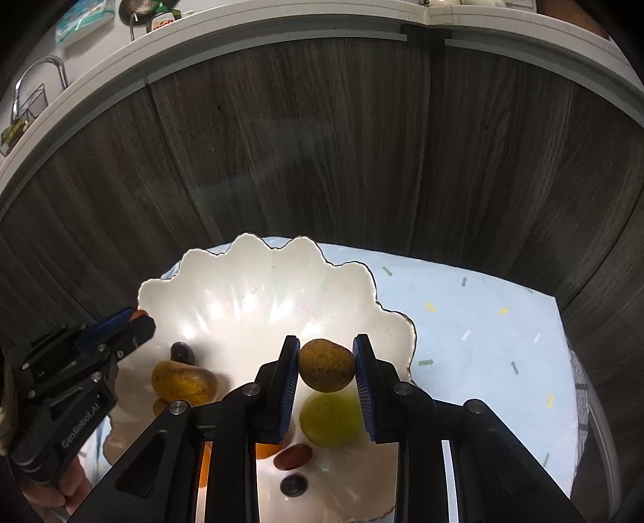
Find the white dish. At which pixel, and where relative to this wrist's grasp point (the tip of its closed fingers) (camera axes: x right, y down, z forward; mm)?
(250, 290), offset (-78, -24, 118)

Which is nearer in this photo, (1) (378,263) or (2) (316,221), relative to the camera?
(1) (378,263)

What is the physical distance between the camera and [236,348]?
0.233 m

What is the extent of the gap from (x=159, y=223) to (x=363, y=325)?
0.370m

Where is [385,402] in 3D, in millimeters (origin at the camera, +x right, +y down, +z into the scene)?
(20, 40, 71)

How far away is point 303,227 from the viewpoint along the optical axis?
1.549 feet

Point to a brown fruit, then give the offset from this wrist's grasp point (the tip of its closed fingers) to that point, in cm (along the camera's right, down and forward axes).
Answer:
(327, 365), offset (0.0, 0.0, -3.0)

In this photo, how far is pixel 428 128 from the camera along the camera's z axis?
1.248ft

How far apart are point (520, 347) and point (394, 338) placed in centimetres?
16.3

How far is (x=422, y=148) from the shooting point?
41.8cm

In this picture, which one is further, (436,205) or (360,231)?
(360,231)

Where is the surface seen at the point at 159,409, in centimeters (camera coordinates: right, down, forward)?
(-15.2, 12.2, 16.8)

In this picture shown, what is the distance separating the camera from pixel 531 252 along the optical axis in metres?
0.268

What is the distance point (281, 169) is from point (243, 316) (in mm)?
247

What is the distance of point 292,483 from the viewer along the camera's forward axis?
0.457ft

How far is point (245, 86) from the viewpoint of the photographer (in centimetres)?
25.1

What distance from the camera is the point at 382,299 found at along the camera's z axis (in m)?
0.259

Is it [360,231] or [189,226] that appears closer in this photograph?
[189,226]

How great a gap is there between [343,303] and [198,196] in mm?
297
